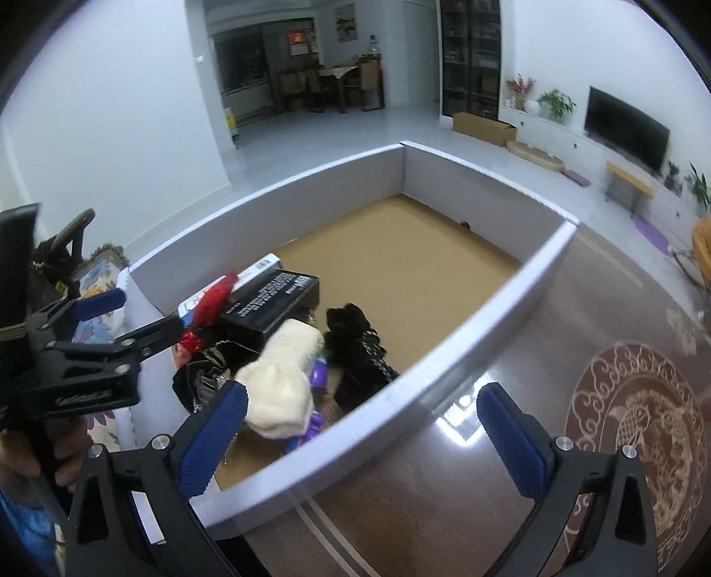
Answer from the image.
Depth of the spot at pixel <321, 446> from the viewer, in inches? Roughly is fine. 5
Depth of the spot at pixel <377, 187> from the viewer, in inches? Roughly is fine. 17
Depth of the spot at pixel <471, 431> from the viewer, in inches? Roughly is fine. 8
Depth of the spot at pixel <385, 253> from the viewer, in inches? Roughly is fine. 15
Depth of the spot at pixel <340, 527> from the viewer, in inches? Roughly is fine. 7
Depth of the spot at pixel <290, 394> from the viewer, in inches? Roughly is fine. 7
